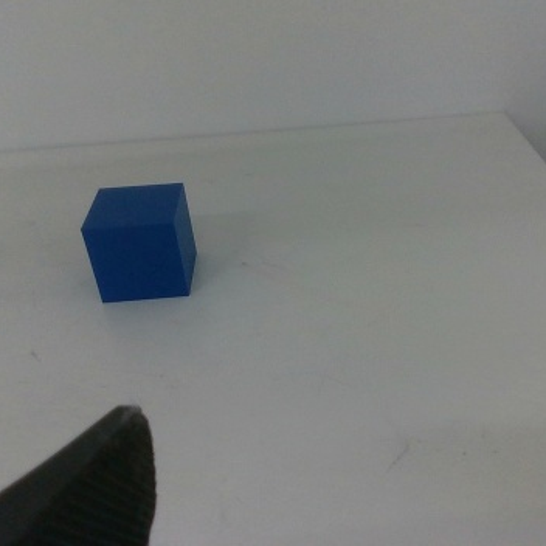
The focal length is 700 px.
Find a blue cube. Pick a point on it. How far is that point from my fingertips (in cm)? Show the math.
Where the fingertips would meet: pixel (361, 459), depth ≈ 11.9 cm
Blue cube: pixel (140, 244), depth ≈ 39.3 cm
Forward = object depth − fingertip depth = 39.3 − 11.9 = 27.4 cm
Right of the fingertips ≈ -10.7 cm
Down from the fingertips ≈ -4.7 cm
Straight-line distance = √(forward² + right² + down²) = √(27.4² + (-10.7)² + (-4.7)²) = 29.8 cm
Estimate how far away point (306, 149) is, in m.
0.591
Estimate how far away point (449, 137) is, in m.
0.598
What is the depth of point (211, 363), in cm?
36.3
